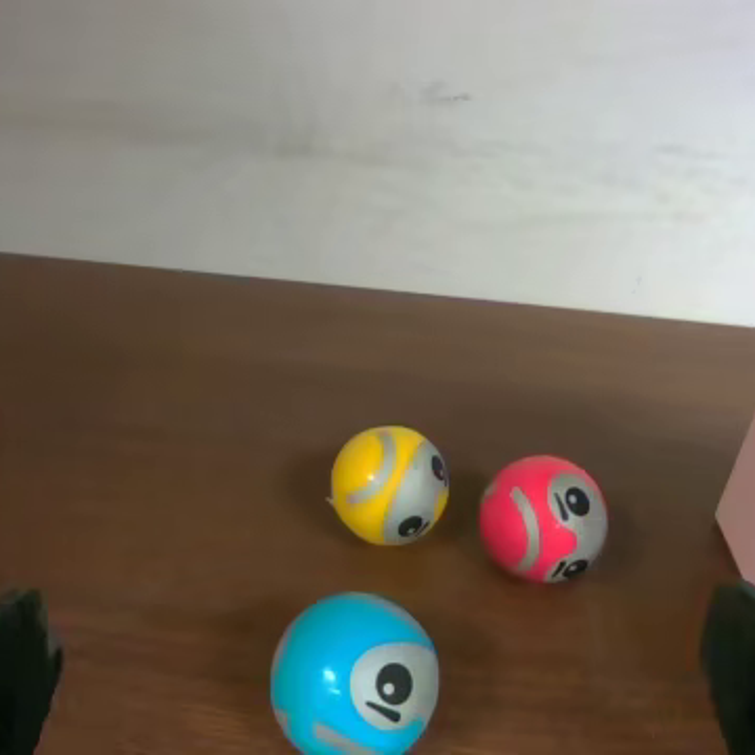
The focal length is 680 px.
For a student exercise: find the displacement, in the gripper frame, from the fingertips to the blue ball @ 353,661. In cm, please. Positive means right and up and forward. -1.0, -10.8, +8.7
L/R offset to the yellow ball @ 391,472 from the tips? In cm, please. Positive means right. +0.2
How far ahead, along the approach direction, is the yellow ball @ 391,472 from the gripper fingers? In cm, please. 19.8
